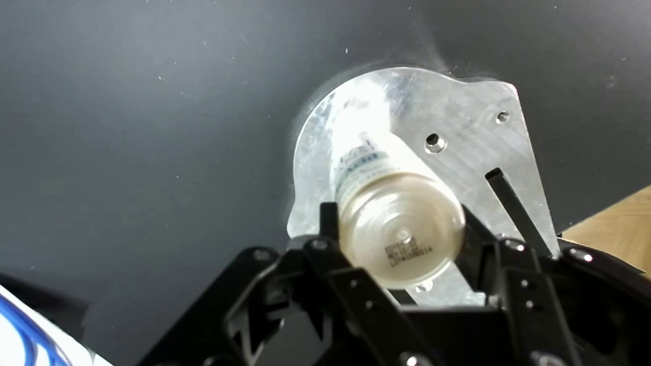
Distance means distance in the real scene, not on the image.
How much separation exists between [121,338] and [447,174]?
0.34 m

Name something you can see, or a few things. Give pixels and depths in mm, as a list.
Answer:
- metal plate (468, 122): 251 mm

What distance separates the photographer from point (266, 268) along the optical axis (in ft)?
0.36

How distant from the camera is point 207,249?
32.1cm

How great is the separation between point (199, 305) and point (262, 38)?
0.20 m

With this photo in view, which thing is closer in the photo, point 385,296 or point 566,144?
point 385,296

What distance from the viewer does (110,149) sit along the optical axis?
284 mm

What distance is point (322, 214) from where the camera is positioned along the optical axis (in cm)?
15.4

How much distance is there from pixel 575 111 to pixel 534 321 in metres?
0.24

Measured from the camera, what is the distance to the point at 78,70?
260mm

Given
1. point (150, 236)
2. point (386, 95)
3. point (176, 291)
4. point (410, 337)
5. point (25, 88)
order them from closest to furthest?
point (410, 337) < point (386, 95) < point (25, 88) < point (150, 236) < point (176, 291)

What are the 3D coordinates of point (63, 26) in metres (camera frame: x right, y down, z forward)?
(-0.175, -0.106, 0.248)

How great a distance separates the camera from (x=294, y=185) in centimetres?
29.5

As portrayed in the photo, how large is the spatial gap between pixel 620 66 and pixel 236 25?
261 millimetres

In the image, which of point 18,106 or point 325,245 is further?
point 18,106

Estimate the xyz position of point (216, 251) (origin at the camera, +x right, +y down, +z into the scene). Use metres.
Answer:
(-0.096, 0.057, 0.322)

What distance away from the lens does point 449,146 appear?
258mm

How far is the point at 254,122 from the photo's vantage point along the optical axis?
0.27 metres
